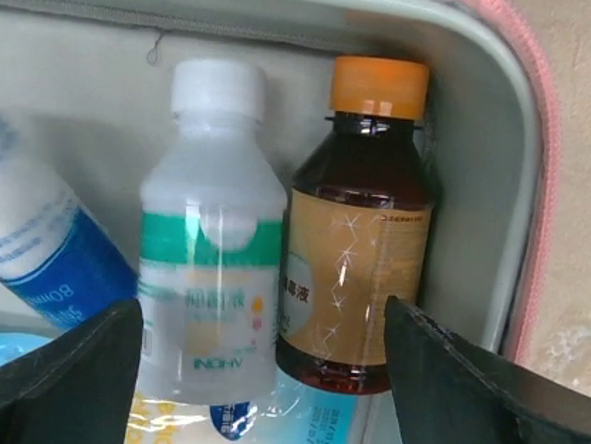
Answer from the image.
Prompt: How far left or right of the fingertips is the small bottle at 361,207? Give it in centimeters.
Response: Best guess: 2.8 cm to the right.

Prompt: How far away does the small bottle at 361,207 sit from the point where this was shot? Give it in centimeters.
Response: It's roughly 15.9 cm from the lens.

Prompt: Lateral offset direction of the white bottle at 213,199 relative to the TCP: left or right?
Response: Left for the white bottle at 213,199.

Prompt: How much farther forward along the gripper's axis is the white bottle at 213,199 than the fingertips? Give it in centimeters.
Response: Estimated 2.8 cm.

